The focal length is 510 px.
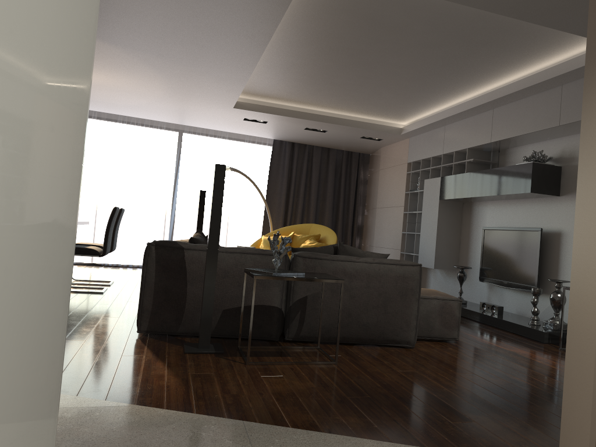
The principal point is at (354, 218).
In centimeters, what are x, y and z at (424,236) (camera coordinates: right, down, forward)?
(101, 26, 745)

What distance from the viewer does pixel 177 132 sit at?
29.9 feet

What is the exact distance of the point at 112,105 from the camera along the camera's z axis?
7618 millimetres

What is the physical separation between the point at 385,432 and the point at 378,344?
1.77 meters

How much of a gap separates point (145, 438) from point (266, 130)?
7.04m

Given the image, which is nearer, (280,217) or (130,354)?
(130,354)

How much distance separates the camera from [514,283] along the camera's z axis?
5.80m

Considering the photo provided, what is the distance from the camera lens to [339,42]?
4885 millimetres

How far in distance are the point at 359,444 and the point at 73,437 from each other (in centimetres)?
111

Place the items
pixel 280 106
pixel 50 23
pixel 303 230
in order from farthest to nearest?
pixel 303 230
pixel 280 106
pixel 50 23

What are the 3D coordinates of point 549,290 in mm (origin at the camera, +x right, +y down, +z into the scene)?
(2083, 765, 5461)

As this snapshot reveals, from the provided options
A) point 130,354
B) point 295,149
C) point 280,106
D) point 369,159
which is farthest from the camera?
point 369,159

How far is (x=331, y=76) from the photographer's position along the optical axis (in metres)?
5.97

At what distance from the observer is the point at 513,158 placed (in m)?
6.26

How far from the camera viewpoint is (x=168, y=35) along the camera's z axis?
4556 mm

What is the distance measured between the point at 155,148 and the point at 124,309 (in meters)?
4.90

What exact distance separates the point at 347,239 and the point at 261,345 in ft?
21.1

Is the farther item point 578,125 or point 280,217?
point 280,217

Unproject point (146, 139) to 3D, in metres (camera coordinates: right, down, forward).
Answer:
(-3.60, -1.37, 8.86)

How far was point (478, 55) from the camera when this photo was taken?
4.93 meters

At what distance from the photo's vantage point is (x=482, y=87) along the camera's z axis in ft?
19.4

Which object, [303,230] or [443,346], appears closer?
[443,346]

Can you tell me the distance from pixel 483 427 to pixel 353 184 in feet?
25.8
